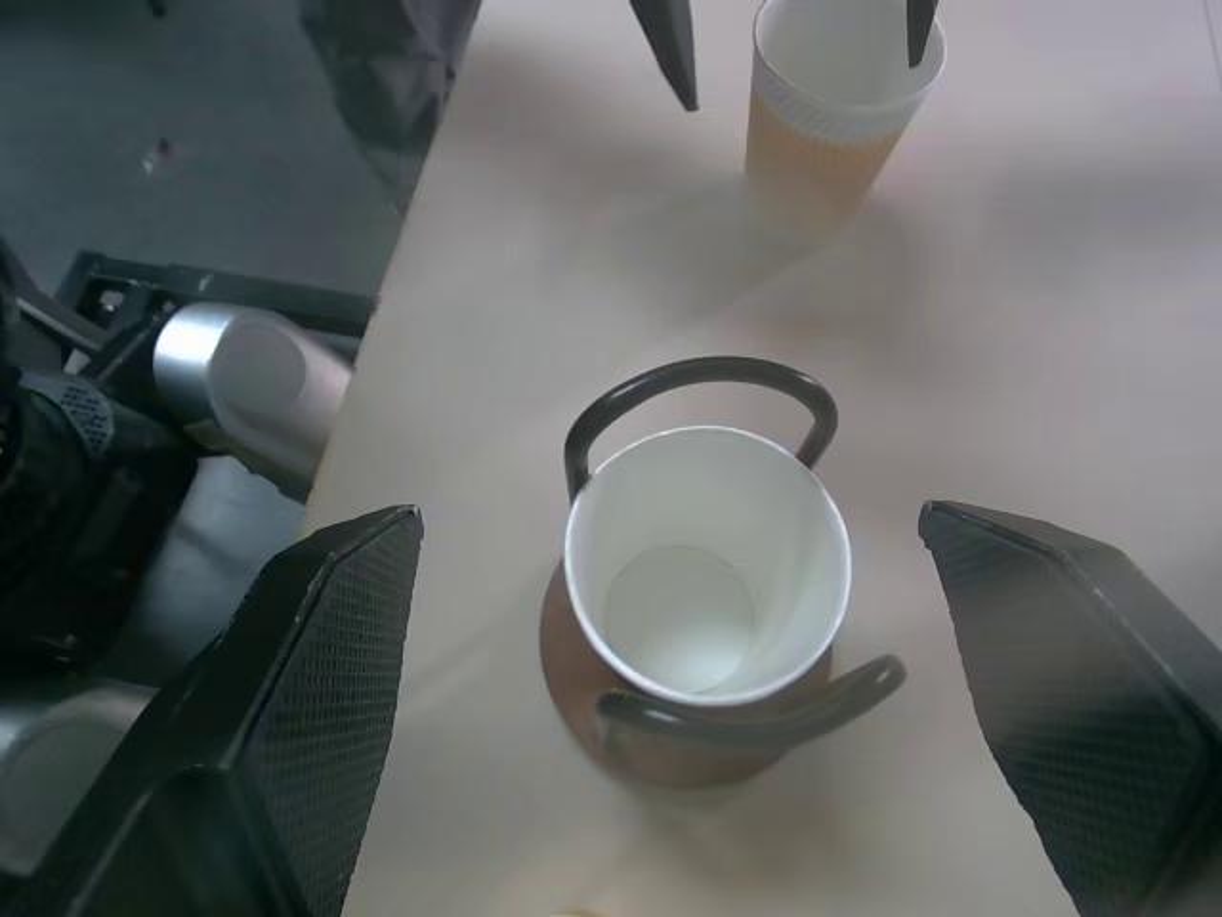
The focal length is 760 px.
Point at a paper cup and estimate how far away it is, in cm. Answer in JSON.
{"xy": [837, 94], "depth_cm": 30.8}
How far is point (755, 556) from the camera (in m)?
0.259
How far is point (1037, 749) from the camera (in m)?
0.076
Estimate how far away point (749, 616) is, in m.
0.273
